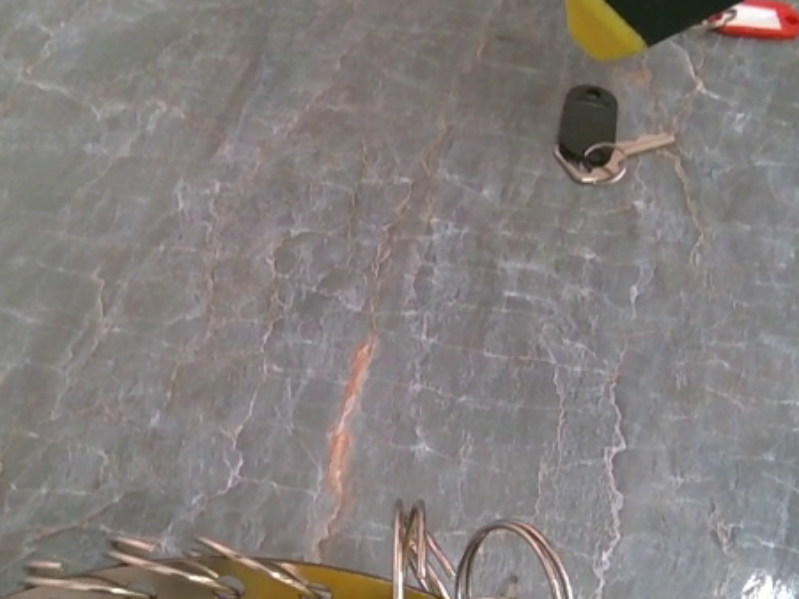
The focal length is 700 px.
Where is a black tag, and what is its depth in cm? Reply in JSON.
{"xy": [587, 123], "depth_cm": 28.2}
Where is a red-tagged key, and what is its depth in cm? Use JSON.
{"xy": [753, 18], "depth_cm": 32.8}
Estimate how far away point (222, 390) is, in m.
0.220
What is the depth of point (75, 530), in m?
0.195
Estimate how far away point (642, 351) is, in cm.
23.5
